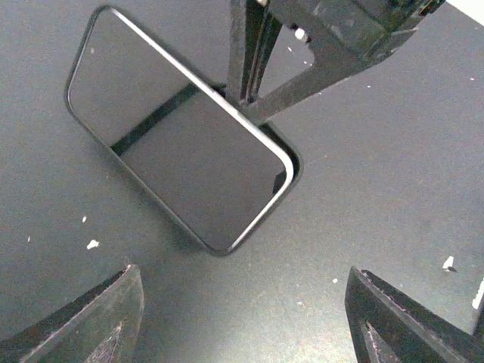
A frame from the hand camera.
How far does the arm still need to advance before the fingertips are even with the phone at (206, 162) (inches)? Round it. 3 inches
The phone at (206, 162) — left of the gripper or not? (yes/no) yes
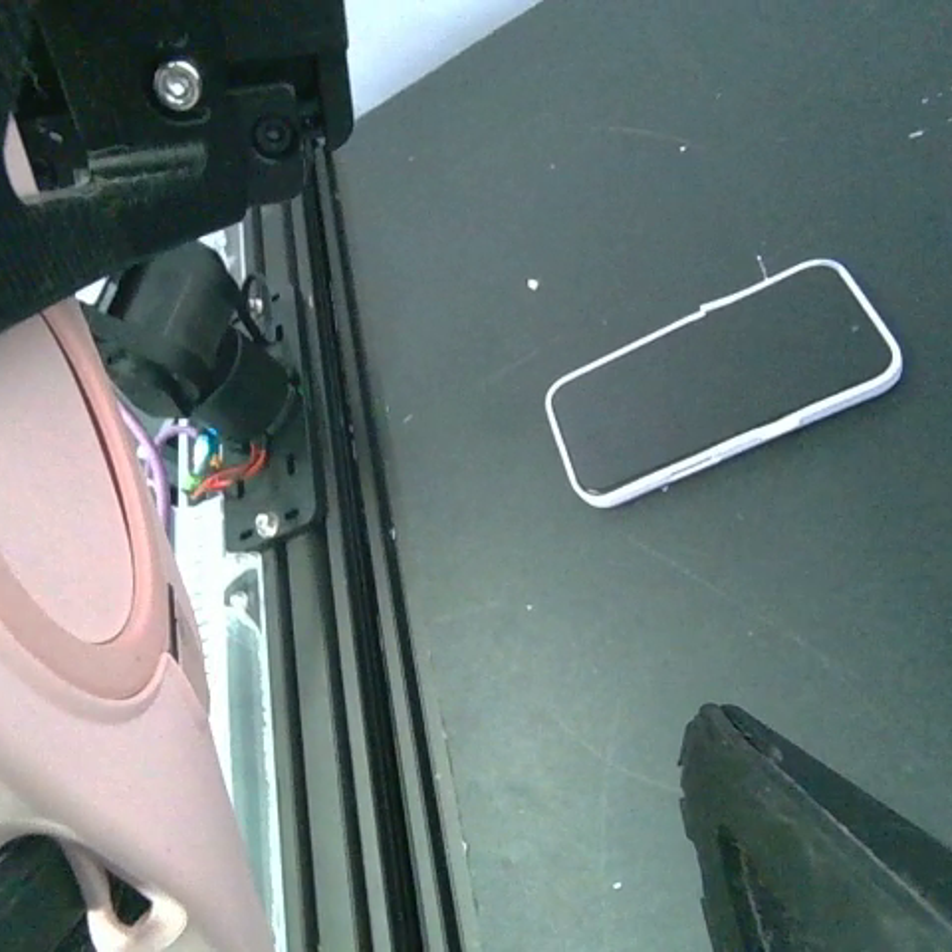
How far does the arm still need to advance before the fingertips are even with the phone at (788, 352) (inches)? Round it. 11 inches
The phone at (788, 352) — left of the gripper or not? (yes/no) no
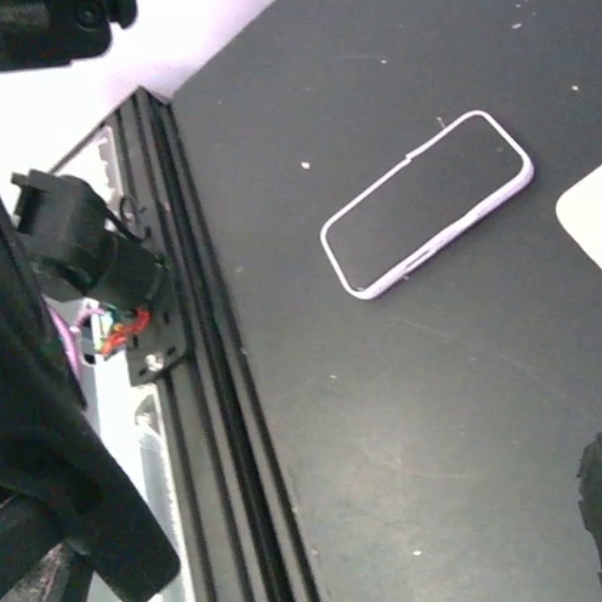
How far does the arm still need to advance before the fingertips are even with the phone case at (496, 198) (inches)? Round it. 11 inches
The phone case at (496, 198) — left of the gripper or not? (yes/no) no
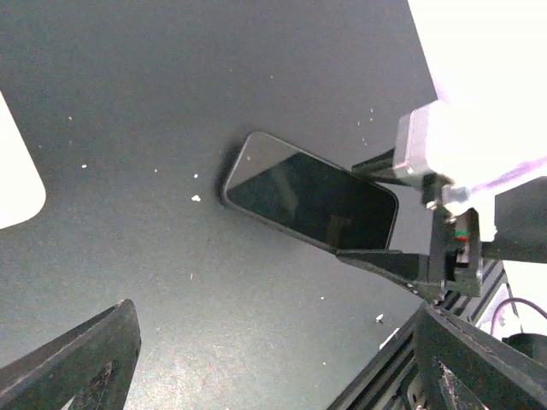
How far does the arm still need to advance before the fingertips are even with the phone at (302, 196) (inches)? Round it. 7 inches
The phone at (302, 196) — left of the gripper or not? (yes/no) no
